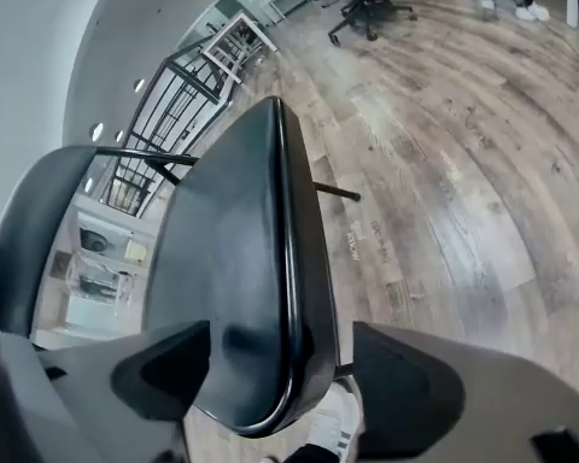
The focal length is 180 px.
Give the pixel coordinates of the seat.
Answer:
[238,258]

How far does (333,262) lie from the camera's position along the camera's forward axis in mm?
541

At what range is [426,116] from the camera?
0.490 metres

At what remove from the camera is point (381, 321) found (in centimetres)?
40.2

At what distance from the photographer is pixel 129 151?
319 millimetres
